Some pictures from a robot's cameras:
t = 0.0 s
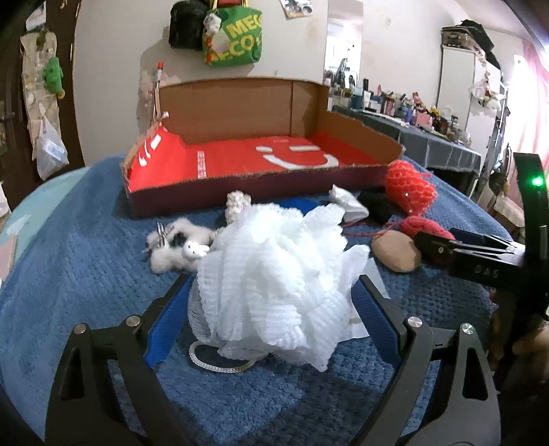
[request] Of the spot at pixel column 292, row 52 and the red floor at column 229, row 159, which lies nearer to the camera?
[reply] red floor at column 229, row 159
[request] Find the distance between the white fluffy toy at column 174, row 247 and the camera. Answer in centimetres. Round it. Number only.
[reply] 16
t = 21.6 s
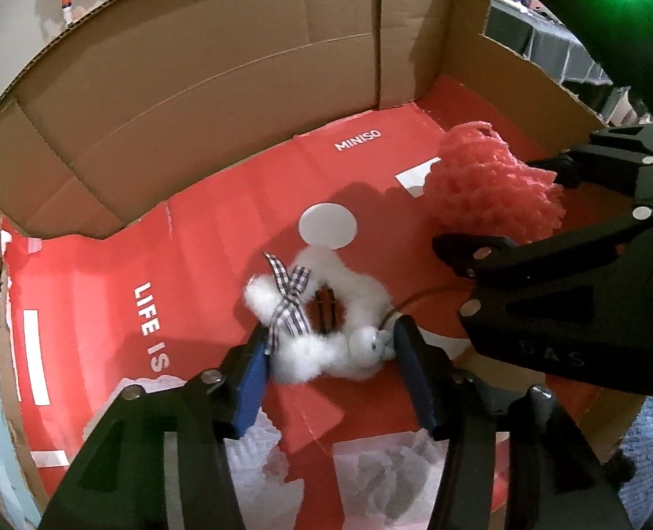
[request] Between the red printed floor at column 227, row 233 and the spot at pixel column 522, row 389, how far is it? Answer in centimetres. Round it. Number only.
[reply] 18
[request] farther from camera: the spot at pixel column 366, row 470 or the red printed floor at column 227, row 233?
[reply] red printed floor at column 227, row 233
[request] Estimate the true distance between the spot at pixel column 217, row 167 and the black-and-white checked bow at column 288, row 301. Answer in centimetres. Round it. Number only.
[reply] 12
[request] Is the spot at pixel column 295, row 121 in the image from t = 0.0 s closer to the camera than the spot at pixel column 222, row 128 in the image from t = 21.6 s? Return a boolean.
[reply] False
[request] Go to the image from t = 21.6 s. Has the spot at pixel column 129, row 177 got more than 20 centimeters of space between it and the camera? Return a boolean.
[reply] False
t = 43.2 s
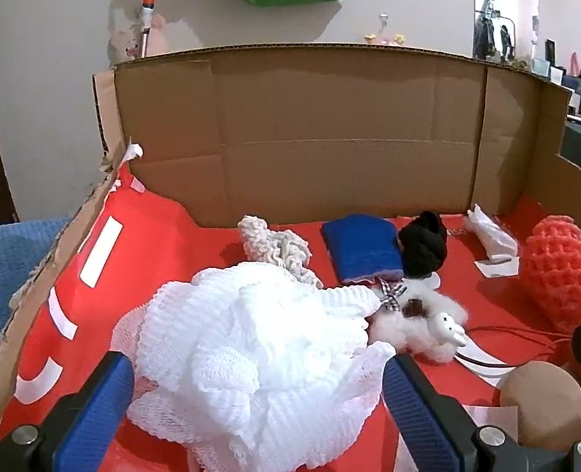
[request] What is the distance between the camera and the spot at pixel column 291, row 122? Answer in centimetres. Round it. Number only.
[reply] 26
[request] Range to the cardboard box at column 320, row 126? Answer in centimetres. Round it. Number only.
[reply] 26
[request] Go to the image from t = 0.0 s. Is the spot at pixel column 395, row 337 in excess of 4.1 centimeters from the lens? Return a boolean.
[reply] True
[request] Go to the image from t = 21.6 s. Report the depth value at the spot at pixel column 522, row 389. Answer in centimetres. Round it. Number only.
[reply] 10
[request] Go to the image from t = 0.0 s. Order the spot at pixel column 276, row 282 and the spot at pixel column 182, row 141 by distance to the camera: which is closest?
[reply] spot at pixel column 276, row 282
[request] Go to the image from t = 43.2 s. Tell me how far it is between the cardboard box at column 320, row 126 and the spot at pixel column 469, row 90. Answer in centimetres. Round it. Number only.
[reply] 13
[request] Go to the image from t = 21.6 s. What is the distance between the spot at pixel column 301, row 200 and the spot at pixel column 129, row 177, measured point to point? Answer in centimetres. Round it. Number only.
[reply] 11
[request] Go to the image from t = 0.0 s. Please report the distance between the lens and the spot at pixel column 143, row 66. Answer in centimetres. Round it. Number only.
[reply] 85
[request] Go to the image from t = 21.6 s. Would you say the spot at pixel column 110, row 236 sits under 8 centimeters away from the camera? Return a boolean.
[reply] False
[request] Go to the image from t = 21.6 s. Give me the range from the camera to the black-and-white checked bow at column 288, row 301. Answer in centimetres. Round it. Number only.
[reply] 11
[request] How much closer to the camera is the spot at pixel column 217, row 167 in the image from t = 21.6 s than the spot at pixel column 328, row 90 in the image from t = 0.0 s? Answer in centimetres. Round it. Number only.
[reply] 22
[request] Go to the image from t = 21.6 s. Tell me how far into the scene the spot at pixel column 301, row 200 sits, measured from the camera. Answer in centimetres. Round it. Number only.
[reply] 16
